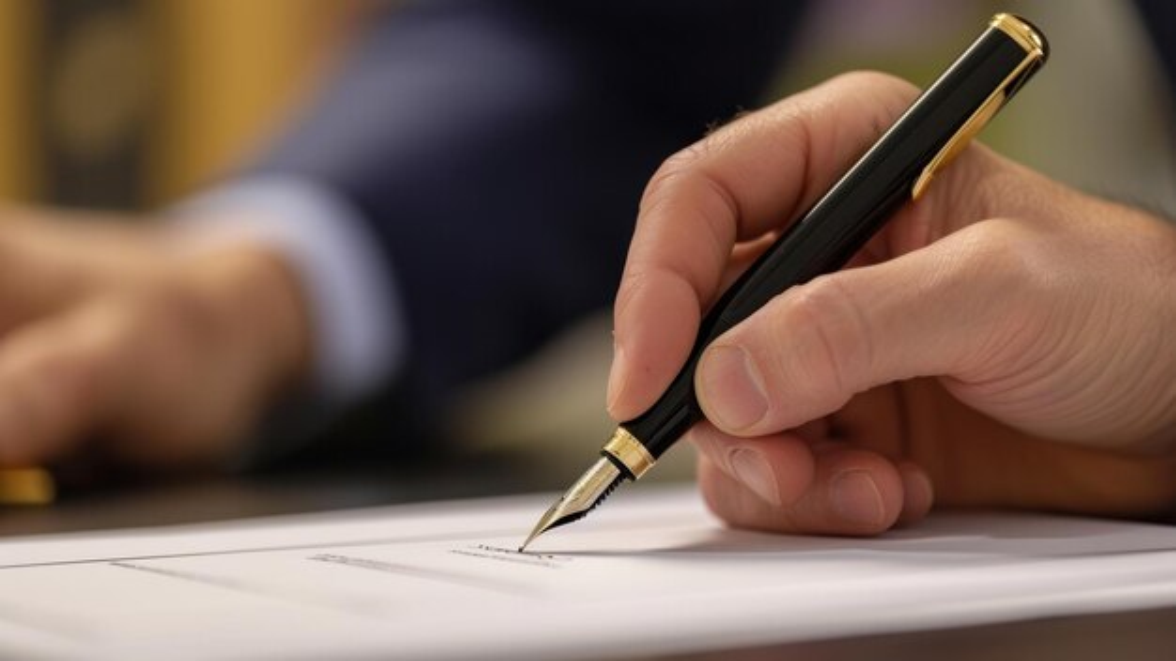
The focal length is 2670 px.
what depth is the pen tip touching paper @ x=579, y=498 at
(in centimeters) Round it.
Estimated at 48 cm.

From the image, estimate how long the pen tip touching paper @ x=579, y=498 really is. (in centimeters) Round it.
around 2 cm

What does the fountain pen measure across, in centimeters? Round it.
1 cm wide.

In person, which is bigger, the fountain pen or the gold pen clip?
bigger is the fountain pen

